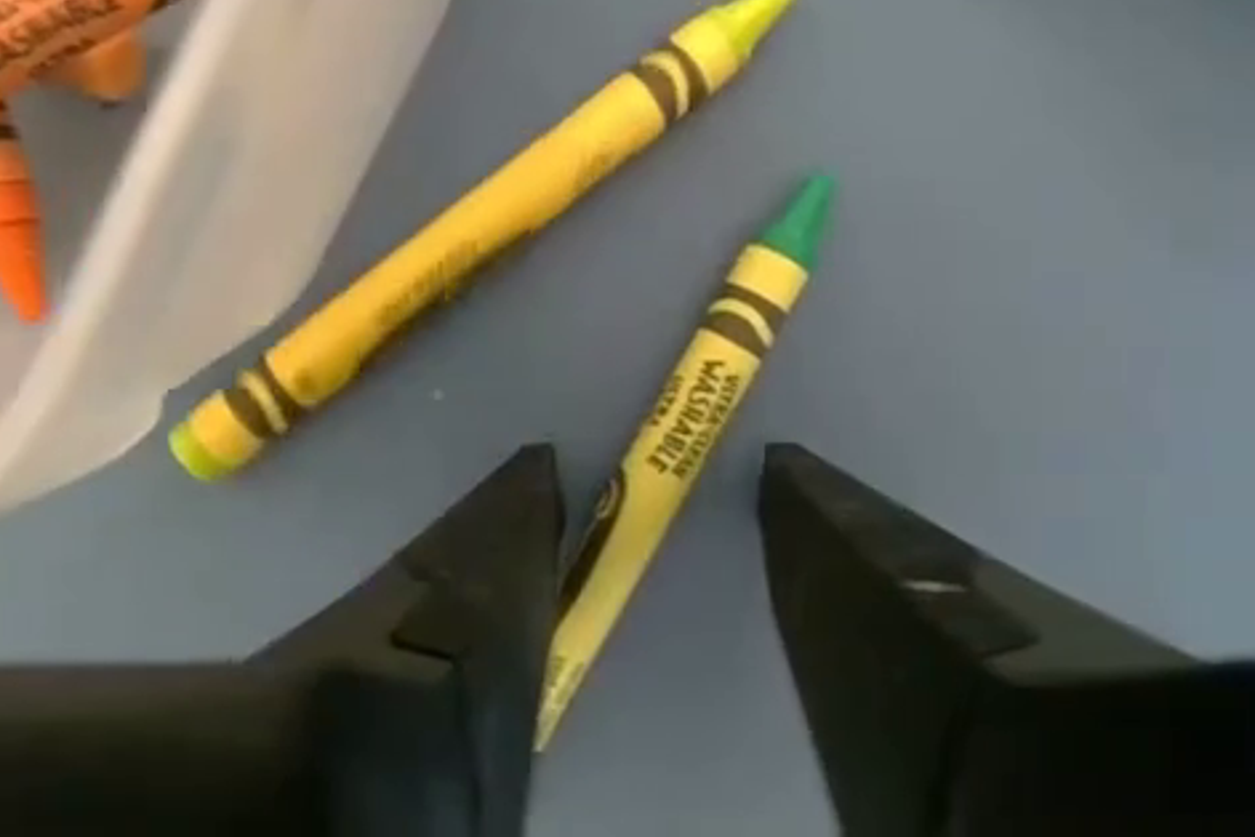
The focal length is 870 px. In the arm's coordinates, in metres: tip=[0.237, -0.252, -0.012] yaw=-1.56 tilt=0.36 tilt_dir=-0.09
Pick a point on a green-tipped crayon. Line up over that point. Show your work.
Green-tipped crayon: at (694, 422)
Going straight down, the gripper lands at: (658, 506)
Gap right in the picture ≈ 0.003 m
Gap up in the picture ≈ 0.011 m
Picture right, in the arm's axes = (cos(yaw), sin(yaw)) = (cos(-1.56), sin(-1.56)) = (0.011, -1.000)
Picture up, in the arm's axes = (-sin(yaw), cos(yaw)) = (1.000, 0.011)
Move = gap right × picture right + gap up × picture up = 0.003 × (0.011, -1.000) + 0.011 × (1.000, 0.011) = (0.011, -0.003) m
Goal = tip + move = (0.237, -0.252) + (0.011, -0.003) = (0.248, -0.255) m
Length of the move = √(0.011² + (-0.003)²) = 0.011 m
Lined up before the move (within 0.02 m)? 0.011 < 0.02, so yes
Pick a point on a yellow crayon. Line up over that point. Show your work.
Yellow crayon: at (480, 225)
Going straight down, the gripper lands at: (658, 506)
Gap right in the picture ≈ -0.022 m
Gap up in the picture ≈ 0.034 m
Picture right, in the arm's axes = (cos(yaw), sin(yaw)) = (cos(-1.56), sin(-1.56)) = (0.011, -1.000)
Picture up, in the arm's axes = (-sin(yaw), cos(yaw)) = (1.000, 0.011)
Move = gap right × picture right + gap up × picture up = -0.022 × (0.011, -1.000) + 0.034 × (1.000, 0.011) = (0.034, 0.022) m
Goal = tip + move = (0.237, -0.252) + (0.034, 0.022) = (0.271, -0.230) m
Length of the move = √(0.034² + 0.022²) = 0.040 m
Lined up before the move (within 0.02 m)? 0.040 ≥ 0.02, so no
